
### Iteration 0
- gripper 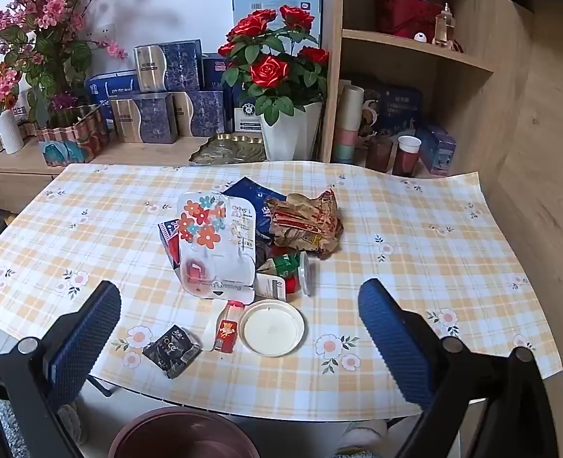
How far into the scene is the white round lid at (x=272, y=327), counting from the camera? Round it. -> about 16 inches

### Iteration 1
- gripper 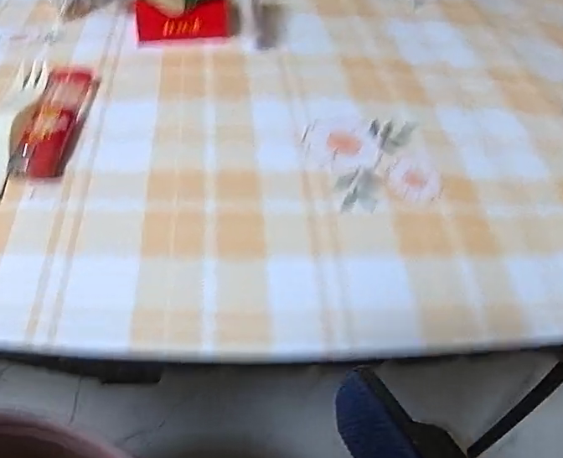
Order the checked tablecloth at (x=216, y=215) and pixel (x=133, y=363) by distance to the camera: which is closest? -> pixel (x=133, y=363)
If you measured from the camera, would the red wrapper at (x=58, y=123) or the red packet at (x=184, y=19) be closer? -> the red wrapper
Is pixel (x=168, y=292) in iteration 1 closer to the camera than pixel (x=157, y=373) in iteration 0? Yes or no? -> yes
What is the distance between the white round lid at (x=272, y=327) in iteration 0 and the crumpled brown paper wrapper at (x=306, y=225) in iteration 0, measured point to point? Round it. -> about 7 inches
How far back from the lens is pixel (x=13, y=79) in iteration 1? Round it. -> about 11 inches
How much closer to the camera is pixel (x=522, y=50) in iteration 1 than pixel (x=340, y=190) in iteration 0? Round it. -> 13 inches
